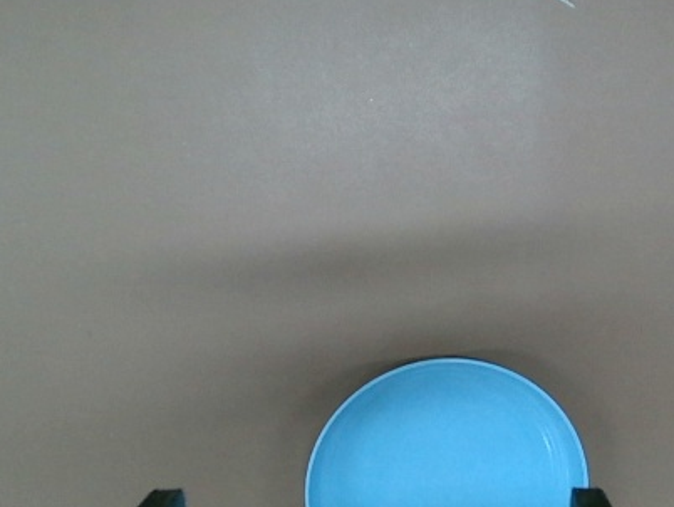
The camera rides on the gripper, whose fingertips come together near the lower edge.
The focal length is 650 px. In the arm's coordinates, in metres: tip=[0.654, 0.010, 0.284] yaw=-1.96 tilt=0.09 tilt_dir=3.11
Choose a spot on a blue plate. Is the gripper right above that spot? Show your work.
Blue plate: pixel (443, 472)
Where the gripper would land: (392, 275)
Error right in the picture ~ 0.033 m
Error up in the picture ~ -0.144 m
Picture right, in the arm's axes = (cos(yaw), sin(yaw)) = (cos(-1.96), sin(-1.96)) = (-0.379, -0.925)
Picture up, in the arm's axes = (-sin(yaw), cos(yaw)) = (0.925, -0.379)
Move = error right * picture right + error up * picture up = 0.033 * (-0.379, -0.925) + (-0.144) * (0.925, -0.379) = (-0.146, 0.024) m
New position = tip + move = (0.654, 0.010) + (-0.146, 0.024) = (0.508, 0.034) m
Length of the move = sqrt((-0.146)**2 + 0.024**2) = 0.148 m
Lined up (within 0.02 m)? 0.148 >= 0.02, so no
